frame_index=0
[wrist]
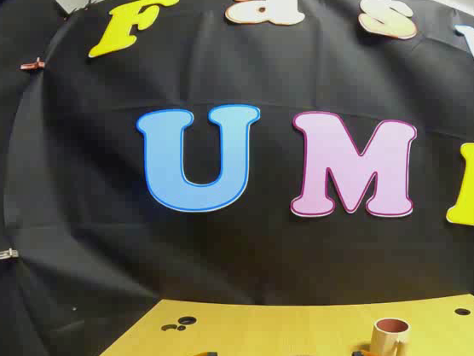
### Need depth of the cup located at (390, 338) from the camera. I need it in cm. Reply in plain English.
It's about 36.3 centimetres away.

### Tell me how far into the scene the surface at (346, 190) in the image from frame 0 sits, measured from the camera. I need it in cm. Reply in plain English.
The surface at (346, 190) in the image from frame 0 sits about 69.3 centimetres away.

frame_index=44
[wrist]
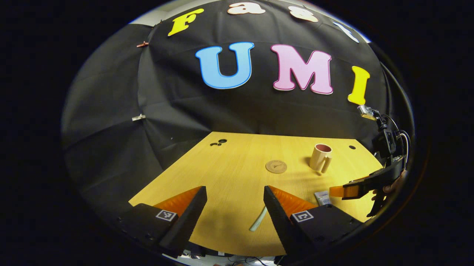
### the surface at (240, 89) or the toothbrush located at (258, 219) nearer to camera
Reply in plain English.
Should be the toothbrush located at (258, 219).

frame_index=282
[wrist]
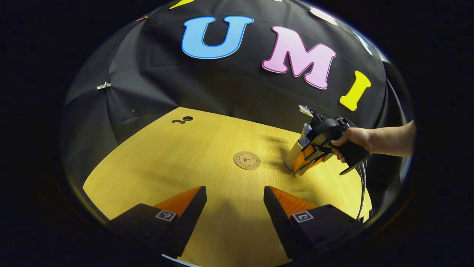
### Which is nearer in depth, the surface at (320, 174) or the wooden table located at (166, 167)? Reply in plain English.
The nearer one is the wooden table located at (166, 167).

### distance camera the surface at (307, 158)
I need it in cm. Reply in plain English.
Depth: 26.3 centimetres.

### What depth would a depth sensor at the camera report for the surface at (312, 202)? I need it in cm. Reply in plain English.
The depth is 23.5 centimetres.

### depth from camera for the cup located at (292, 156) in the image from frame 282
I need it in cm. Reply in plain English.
Approximately 36.0 centimetres.

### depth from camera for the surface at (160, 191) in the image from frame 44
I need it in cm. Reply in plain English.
Roughly 30.0 centimetres from the viewpoint.

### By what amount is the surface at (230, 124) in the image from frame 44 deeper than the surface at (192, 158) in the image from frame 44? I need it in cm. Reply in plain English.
About 22.6 centimetres.

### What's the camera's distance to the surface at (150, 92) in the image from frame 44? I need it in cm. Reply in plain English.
Estimated at 57.7 centimetres.

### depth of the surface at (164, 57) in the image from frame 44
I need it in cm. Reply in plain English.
53.3 centimetres, roughly.

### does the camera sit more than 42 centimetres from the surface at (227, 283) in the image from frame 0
Yes.

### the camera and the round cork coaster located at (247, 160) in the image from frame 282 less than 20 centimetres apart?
No.

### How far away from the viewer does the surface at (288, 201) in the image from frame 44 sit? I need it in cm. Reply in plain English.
Roughly 9.8 centimetres from the viewpoint.

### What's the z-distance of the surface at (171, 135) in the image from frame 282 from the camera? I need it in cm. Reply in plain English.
40.6 centimetres.

